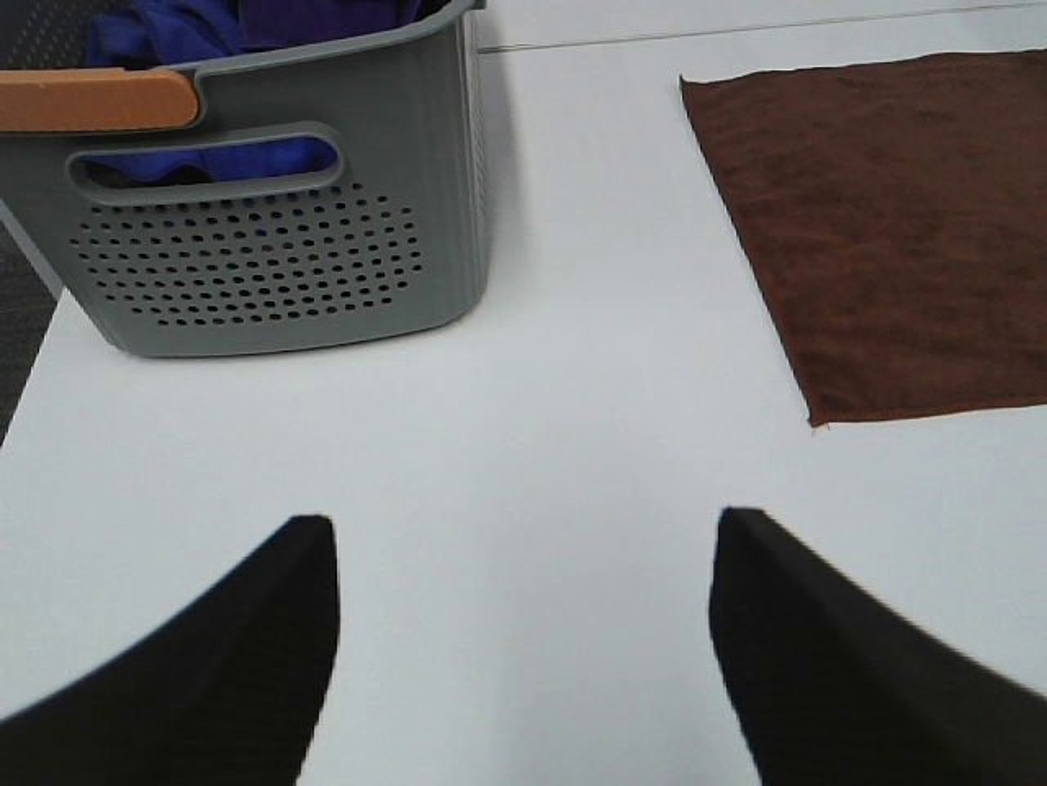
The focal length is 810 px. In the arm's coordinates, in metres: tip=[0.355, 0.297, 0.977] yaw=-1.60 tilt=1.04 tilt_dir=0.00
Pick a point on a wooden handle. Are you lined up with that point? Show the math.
Wooden handle: at (90, 99)
Going straight down, the gripper lands: below the image
Gap right in the image ~ -0.180 m
Gap up in the image ~ 0.245 m
Image right, in the arm's axes = (cos(yaw), sin(yaw)) = (cos(-1.60), sin(-1.60)) = (-0.029, -1.000)
Image up, in the arm's axes = (-sin(yaw), cos(yaw)) = (1.000, -0.029)
Move = gap right * image right + gap up * image up = -0.180 * (-0.029, -1.000) + 0.245 * (1.000, -0.029) = (0.250, 0.173) m
Target = tip + move = (0.355, 0.297) + (0.250, 0.173) = (0.605, 0.470) m
Distance to move = sqrt(0.250**2 + 0.173**2) = 0.304 m
Lined up (within 0.02 m)? 0.304 >= 0.02, so no
